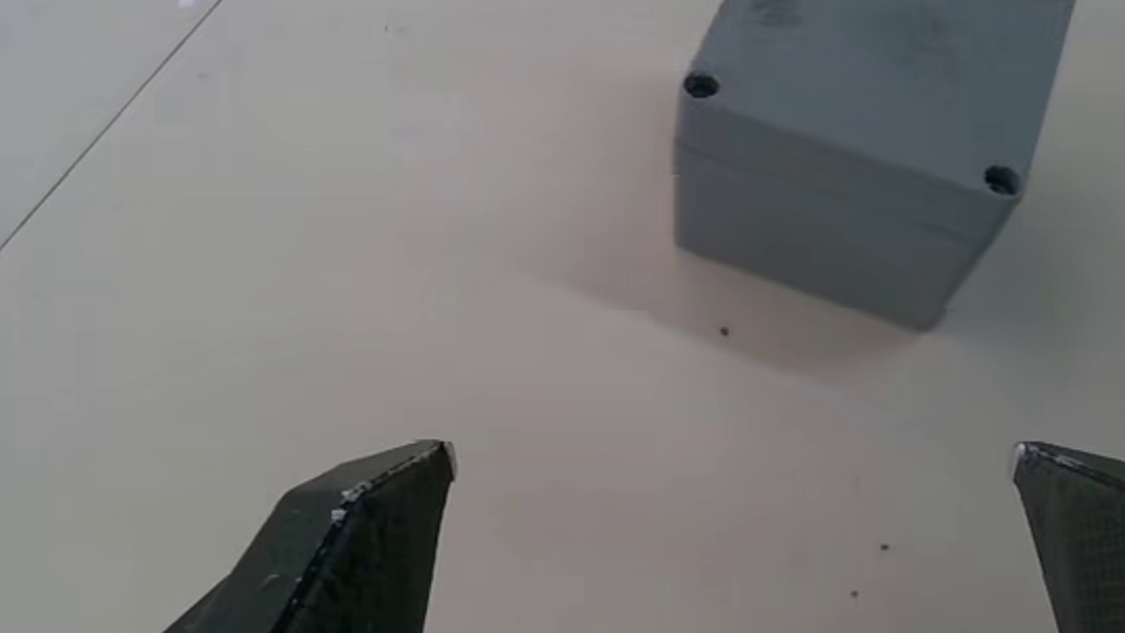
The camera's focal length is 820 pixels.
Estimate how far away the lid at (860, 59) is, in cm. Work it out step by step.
Physical span ≈ 7.6 cm
Edge pixels: (717, 17), (1042, 113)
Apparent span = √((1042 - 717)² + (113 - 17)²) = 339 px
Depth = focal length × physical span / apparent span = 820 × 7.6 / 339 = 18.4 cm
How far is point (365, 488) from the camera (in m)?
0.074
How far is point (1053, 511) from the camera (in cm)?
9.2
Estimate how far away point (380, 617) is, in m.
0.075
